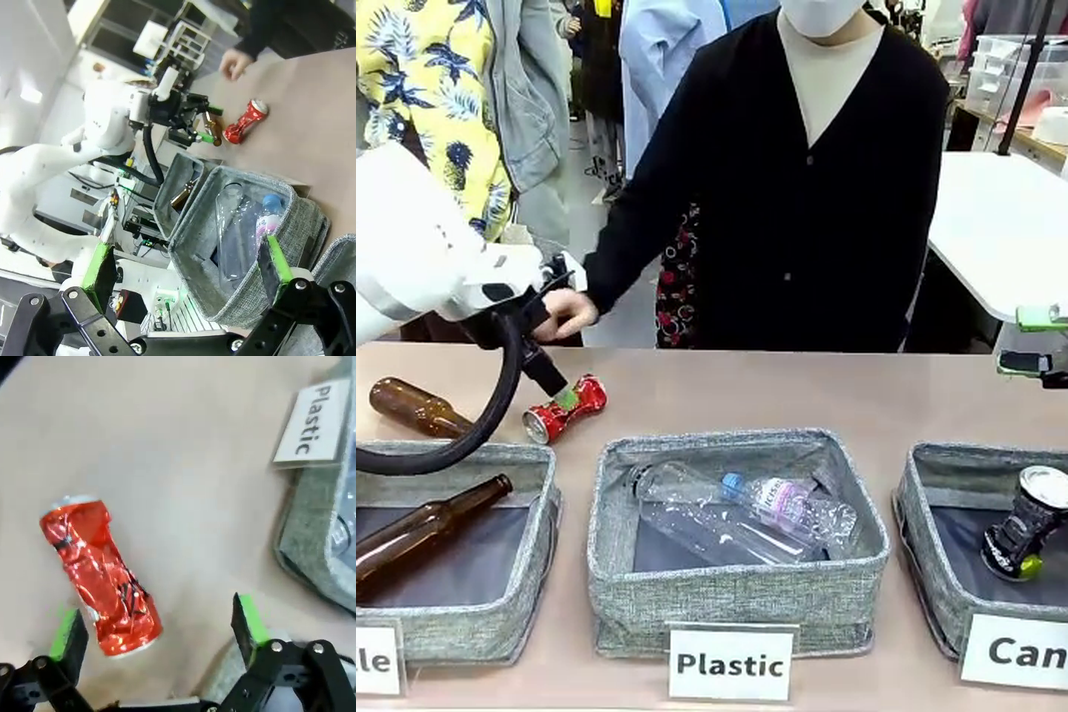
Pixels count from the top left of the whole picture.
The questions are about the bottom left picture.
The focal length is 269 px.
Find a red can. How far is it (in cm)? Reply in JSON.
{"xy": [103, 578], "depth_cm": 19.7}
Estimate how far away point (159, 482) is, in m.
0.241
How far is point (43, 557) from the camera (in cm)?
23.1
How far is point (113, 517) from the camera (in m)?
0.237
